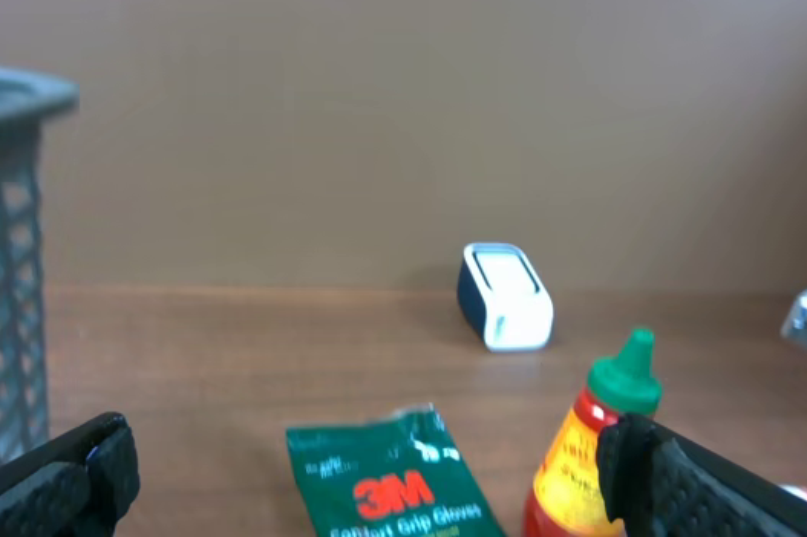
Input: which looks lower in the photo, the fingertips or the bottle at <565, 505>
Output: the bottle at <565, 505>
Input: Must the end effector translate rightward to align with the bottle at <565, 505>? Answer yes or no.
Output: yes
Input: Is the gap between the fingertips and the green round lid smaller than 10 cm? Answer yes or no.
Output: no
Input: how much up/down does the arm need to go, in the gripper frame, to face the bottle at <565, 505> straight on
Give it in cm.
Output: down by 21.0 cm
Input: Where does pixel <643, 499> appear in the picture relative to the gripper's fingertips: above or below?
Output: below
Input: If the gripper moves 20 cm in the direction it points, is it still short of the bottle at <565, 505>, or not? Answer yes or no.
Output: no
